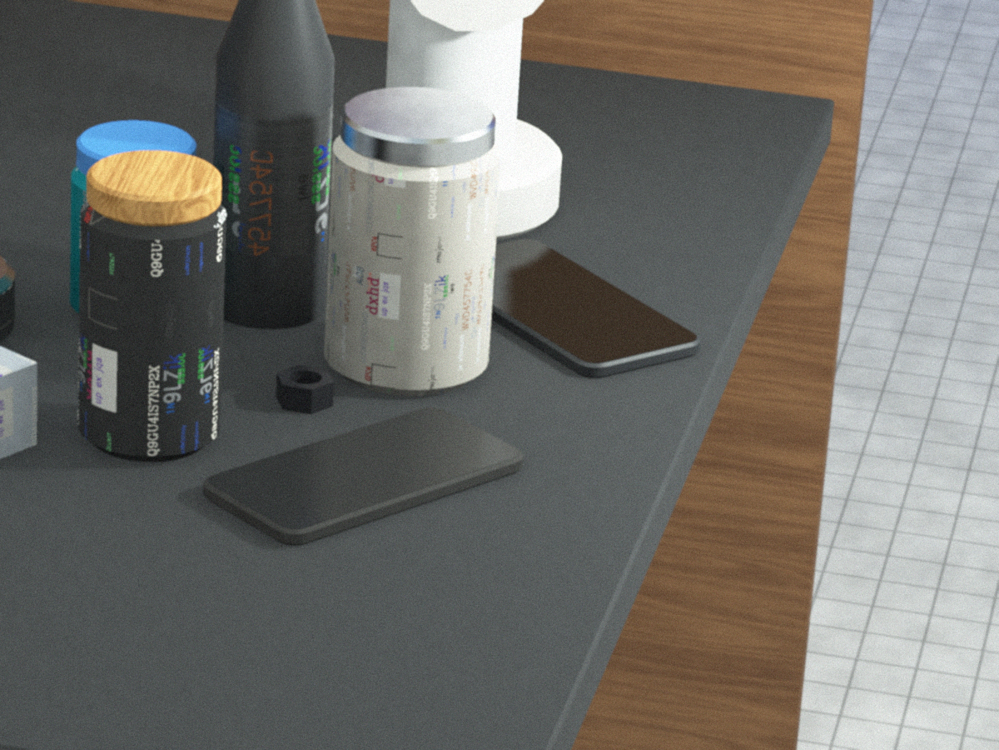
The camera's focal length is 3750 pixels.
(1) How far from the camera would you say the nut at (305, 389) is?
Solution: 6.0 feet
(2) Tell me the distance from the viewpoint to the phone at (361, 475).
Solution: 5.8 feet
(3) Report the depth value at the jar at (151, 305).
Solution: 5.7 feet
(4) Camera distance of pixel (187, 75)?
Solution: 7.5 feet
(5) Which is nearer to us in this shot, pixel (935, 380) or pixel (378, 68)?
Solution: pixel (378, 68)
(6) which one closer to camera, pixel (216, 396) or pixel (981, 362)?
Solution: pixel (216, 396)
(7) How far does the camera sit from pixel (432, 417)?
Solution: 6.0 feet
(8) How far is pixel (375, 82) from me, looking through this camera?
Solution: 7.5 feet
